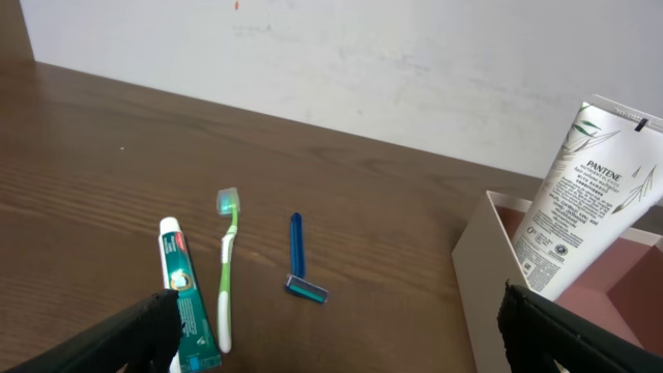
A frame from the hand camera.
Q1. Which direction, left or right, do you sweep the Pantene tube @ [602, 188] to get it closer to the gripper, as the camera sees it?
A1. Left.

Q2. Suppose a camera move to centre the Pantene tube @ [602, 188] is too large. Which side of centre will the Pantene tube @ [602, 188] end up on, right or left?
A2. Left.

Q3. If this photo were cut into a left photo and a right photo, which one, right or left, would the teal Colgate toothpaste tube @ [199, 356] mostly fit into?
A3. Left.

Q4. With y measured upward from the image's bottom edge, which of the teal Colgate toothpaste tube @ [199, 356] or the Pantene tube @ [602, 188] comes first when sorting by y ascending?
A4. The teal Colgate toothpaste tube.

